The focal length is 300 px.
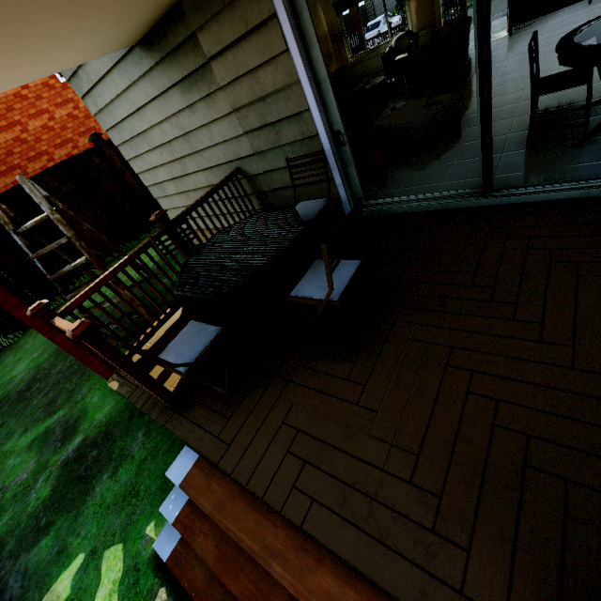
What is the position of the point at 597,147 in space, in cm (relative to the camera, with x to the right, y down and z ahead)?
(272, -140, 275)

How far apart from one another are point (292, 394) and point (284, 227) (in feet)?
4.25

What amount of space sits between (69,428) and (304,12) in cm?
492

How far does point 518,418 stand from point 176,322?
3308 millimetres

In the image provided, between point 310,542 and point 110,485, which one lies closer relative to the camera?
point 310,542

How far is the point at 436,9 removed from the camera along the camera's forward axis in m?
7.69

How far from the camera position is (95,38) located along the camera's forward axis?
270 cm

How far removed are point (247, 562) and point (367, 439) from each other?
0.97 metres

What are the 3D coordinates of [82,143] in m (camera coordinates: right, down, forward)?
(-8.25, -5.95, 11.36)

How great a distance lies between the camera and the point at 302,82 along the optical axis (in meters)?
2.87

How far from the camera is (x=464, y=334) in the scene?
1945mm

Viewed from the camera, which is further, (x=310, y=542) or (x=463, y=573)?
(x=310, y=542)

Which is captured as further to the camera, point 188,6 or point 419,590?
point 188,6

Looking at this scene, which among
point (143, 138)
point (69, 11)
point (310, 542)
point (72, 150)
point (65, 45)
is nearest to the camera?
point (310, 542)

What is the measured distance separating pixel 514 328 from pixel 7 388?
708 cm

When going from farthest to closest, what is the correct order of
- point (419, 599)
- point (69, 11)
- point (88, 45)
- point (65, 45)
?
point (88, 45) → point (65, 45) → point (69, 11) → point (419, 599)

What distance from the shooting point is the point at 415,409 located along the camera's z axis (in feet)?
5.67

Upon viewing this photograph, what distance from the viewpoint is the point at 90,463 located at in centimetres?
300

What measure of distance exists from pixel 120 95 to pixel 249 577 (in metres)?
5.63

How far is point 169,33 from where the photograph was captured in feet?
10.5

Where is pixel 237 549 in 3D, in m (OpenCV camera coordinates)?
(-0.37, 1.46, 1.76)

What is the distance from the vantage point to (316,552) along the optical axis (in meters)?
1.47

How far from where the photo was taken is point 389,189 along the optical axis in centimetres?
382
